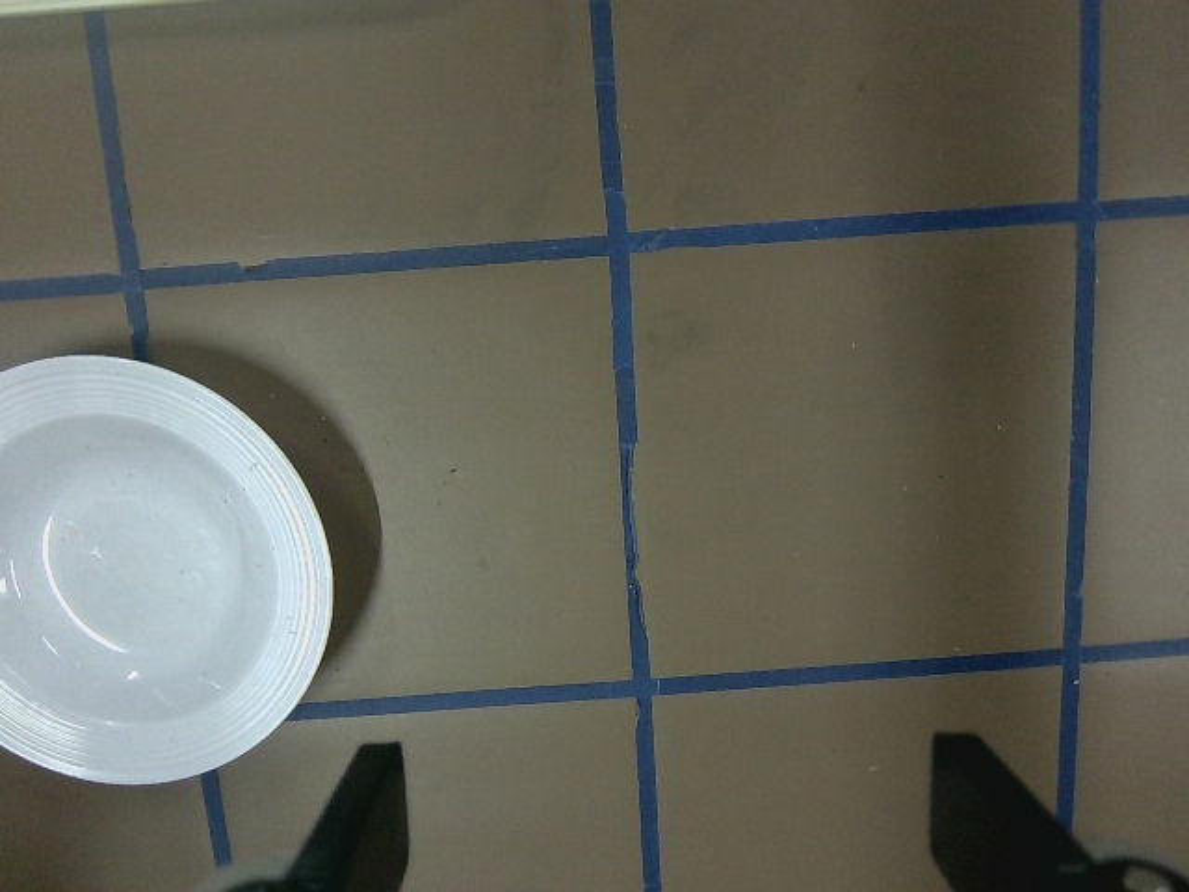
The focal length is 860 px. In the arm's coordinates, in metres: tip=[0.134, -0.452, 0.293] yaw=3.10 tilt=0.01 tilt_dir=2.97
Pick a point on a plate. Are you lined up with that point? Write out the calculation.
Plate: at (130, 567)
Spot straight below the gripper: (616, 491)
Error right in the picture ≈ -0.256 m
Error up in the picture ≈ -0.032 m
Picture right, in the arm's axes = (cos(yaw), sin(yaw)) = (cos(3.10), sin(3.10)) = (-0.999, 0.042)
Picture up, in the arm's axes = (-sin(yaw), cos(yaw)) = (-0.042, -0.999)
Move = error right × picture right + error up × picture up = -0.256 × (-0.999, 0.042) + (-0.032) × (-0.042, -0.999) = (0.257, 0.021) m
Target = tip + move = (0.134, -0.452) + (0.257, 0.021) = (0.391, -0.431) m
Distance to move = √(0.257² + 0.021²) = 0.258 m
Lined up (within 0.02 m)? 0.258 ≥ 0.02, so no
